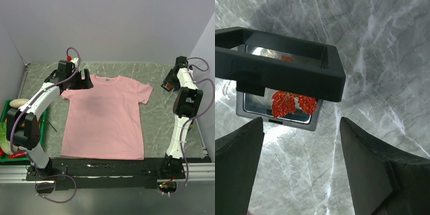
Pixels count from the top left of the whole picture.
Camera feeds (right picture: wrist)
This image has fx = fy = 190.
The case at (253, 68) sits nine centimetres from the gripper's fingertips.
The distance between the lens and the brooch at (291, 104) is fourteen centimetres.
